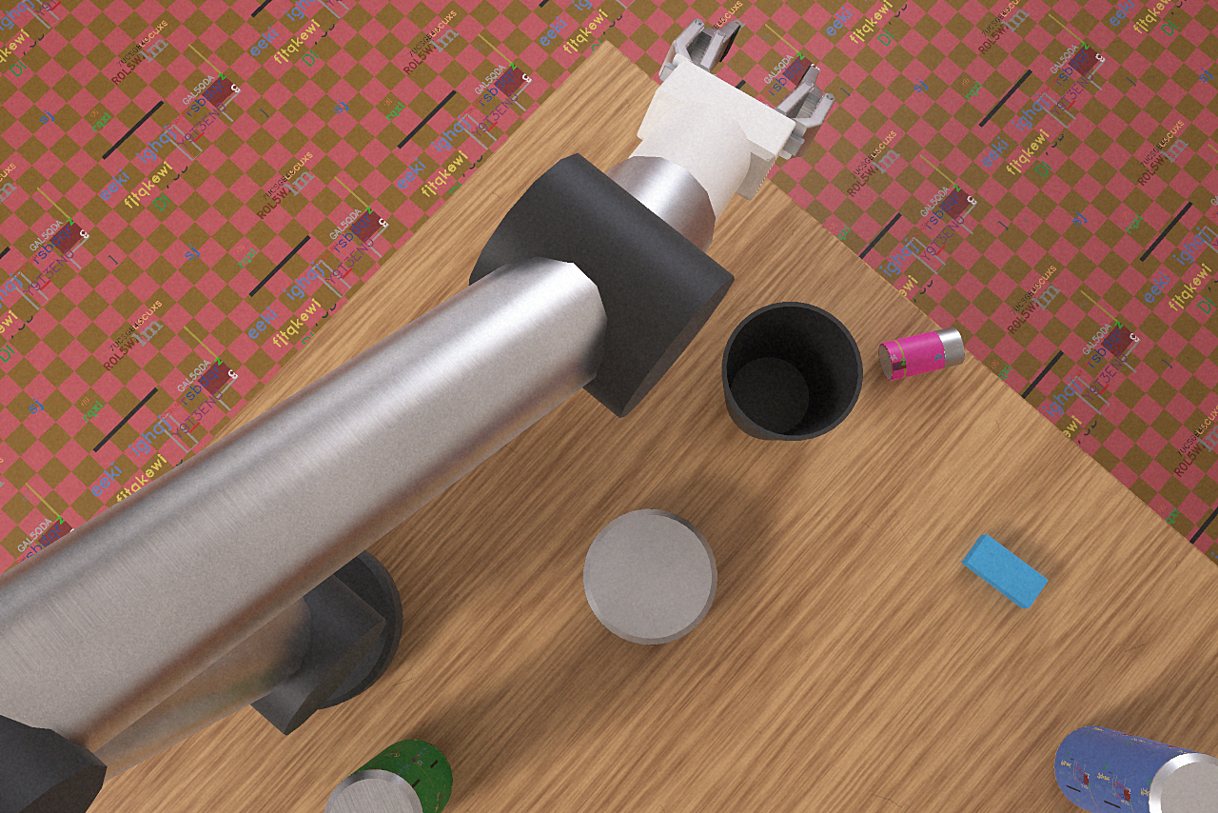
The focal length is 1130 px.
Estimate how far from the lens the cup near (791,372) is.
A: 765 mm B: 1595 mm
A
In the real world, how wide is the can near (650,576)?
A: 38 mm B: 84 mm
B
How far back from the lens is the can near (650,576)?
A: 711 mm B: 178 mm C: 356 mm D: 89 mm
A
